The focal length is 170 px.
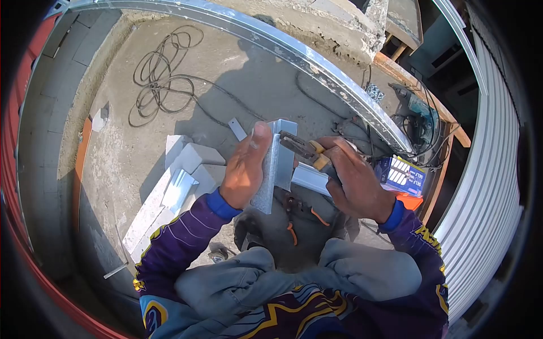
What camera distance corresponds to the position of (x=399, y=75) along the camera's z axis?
0.50 m

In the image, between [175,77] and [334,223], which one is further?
[175,77]

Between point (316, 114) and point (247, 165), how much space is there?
0.50m

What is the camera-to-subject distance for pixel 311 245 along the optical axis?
58.0cm

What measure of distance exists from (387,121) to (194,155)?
0.58 metres

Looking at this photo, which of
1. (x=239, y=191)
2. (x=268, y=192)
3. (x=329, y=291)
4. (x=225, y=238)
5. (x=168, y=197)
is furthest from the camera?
(x=225, y=238)

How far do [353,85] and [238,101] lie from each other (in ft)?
1.44

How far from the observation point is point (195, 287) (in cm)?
20.9

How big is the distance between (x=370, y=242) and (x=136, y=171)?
117.1 centimetres

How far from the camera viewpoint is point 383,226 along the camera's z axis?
229 mm

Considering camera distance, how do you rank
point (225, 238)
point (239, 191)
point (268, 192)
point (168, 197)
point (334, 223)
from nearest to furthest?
point (239, 191) → point (268, 192) → point (168, 197) → point (334, 223) → point (225, 238)

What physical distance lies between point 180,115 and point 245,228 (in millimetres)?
557

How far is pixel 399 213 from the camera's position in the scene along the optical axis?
220mm

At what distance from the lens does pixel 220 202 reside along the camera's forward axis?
231 millimetres

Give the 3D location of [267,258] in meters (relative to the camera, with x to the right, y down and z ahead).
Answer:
(0.006, 0.294, 0.495)

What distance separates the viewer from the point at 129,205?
2.472 feet

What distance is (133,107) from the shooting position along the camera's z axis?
29.27 inches

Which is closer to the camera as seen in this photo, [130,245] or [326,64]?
[326,64]

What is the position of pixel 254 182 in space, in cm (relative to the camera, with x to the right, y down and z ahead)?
(-1.4, 2.1, 21.5)

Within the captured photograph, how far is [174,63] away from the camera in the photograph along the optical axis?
69.2cm

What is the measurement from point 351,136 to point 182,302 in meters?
0.68

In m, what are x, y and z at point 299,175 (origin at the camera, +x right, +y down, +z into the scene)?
(0.121, 0.033, 0.617)

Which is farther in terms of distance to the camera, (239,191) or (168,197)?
(168,197)
